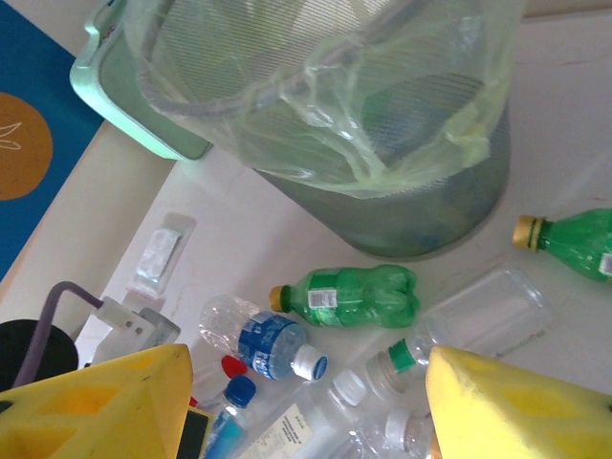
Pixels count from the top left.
Q: How far apart are the fingertips and the green bottle @ 340,296 (millimetres)? Roughly is fine. Tell me briefly.
A: It measures 273 millimetres.
